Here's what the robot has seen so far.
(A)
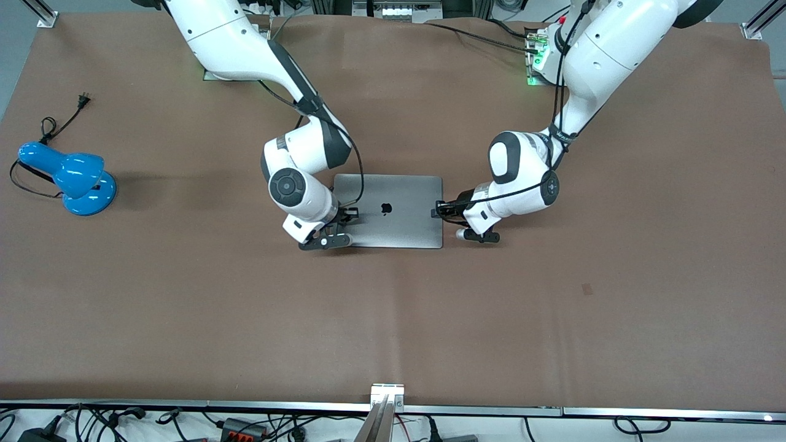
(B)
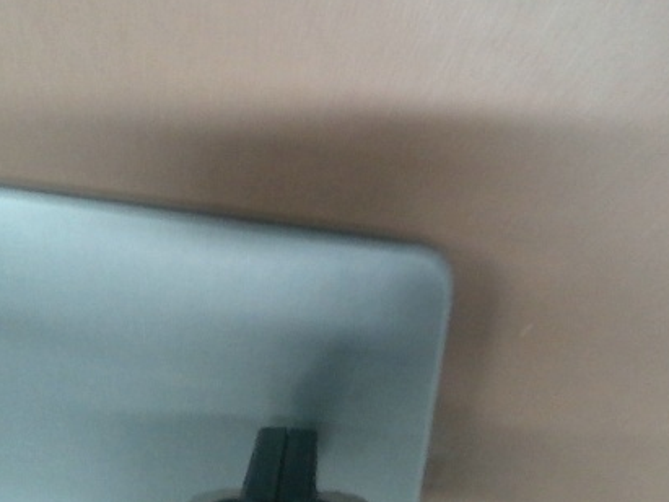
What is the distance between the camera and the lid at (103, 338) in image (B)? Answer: 17.1 centimetres
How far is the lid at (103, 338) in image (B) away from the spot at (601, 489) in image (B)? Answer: 14.1 centimetres
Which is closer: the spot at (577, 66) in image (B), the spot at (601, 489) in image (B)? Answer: the spot at (577, 66) in image (B)
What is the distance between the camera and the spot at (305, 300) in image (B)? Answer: 15.9 centimetres
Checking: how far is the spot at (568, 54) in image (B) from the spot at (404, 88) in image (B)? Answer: 3.9 centimetres
